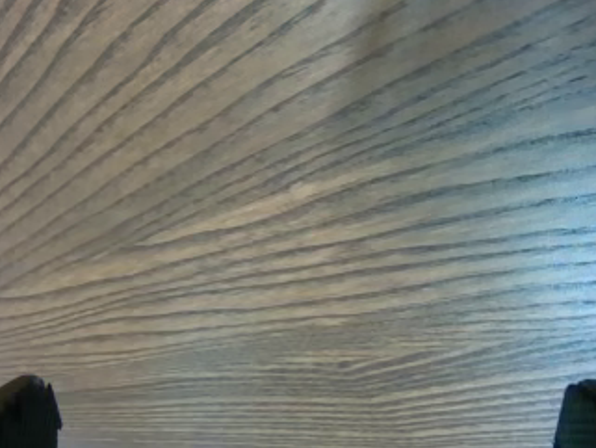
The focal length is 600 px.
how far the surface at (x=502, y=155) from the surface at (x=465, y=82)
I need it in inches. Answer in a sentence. In the real scene, the surface at (x=502, y=155) and the surface at (x=465, y=82) are separated by 0.9 inches, point to point.
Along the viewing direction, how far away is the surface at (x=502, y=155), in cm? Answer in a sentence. The surface at (x=502, y=155) lies at roughly 15.2 centimetres from the camera.
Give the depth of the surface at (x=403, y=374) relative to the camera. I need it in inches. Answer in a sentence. The z-distance from the camera to the surface at (x=403, y=374) is 8.6 inches.
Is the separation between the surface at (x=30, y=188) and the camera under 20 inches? Yes.
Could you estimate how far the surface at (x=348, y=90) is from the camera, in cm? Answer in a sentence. The range from the camera to the surface at (x=348, y=90) is 16.1 centimetres.
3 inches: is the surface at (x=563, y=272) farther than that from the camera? Yes.
